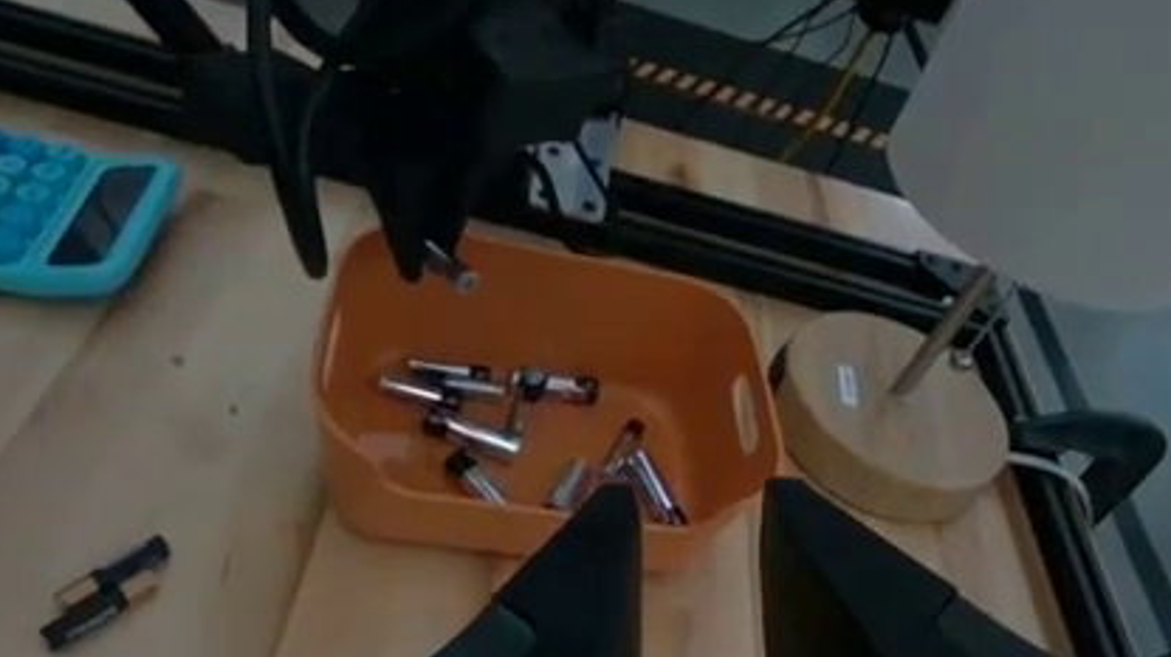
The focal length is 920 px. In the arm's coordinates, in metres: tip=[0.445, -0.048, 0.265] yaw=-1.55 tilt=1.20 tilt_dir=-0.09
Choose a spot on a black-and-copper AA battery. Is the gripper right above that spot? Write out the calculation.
Black-and-copper AA battery: pixel (114, 599)
Going straight down, the gripper lands: below the image
Offset right in the image ~ -0.130 m
Offset up in the image ~ 0.130 m
Image right, in the arm's axes = (cos(yaw), sin(yaw)) = (cos(-1.55), sin(-1.55)) = (0.021, -1.000)
Image up, in the arm's axes = (-sin(yaw), cos(yaw)) = (1.000, 0.021)
Move = offset right * image right + offset up * image up = -0.130 * (0.021, -1.000) + 0.130 * (1.000, 0.021) = (0.127, 0.133) m
Target = tip + move = (0.445, -0.048) + (0.127, 0.133) = (0.572, 0.085) m
Distance to move = sqrt(0.127**2 + 0.133**2) = 0.184 m
Lined up (within 0.02 m)? 0.184 >= 0.02, so no
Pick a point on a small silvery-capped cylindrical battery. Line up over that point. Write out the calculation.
Small silvery-capped cylindrical battery: pixel (464, 469)
Going straight down, the gripper lands: below the image
Offset right in the image ~ -0.003 m
Offset up in the image ~ 0.219 m
Image right, in the arm's axes = (cos(yaw), sin(yaw)) = (cos(-1.55), sin(-1.55)) = (0.021, -1.000)
Image up, in the arm's axes = (-sin(yaw), cos(yaw)) = (1.000, 0.021)
Move = offset right * image right + offset up * image up = -0.003 * (0.021, -1.000) + 0.219 * (1.000, 0.021) = (0.219, 0.008) m
Target = tip + move = (0.445, -0.048) + (0.219, 0.008) = (0.664, -0.040) m
Distance to move = sqrt(0.219**2 + 0.008**2) = 0.219 m
Lined up before moving (within 0.02 m)? 0.219 >= 0.02, so no
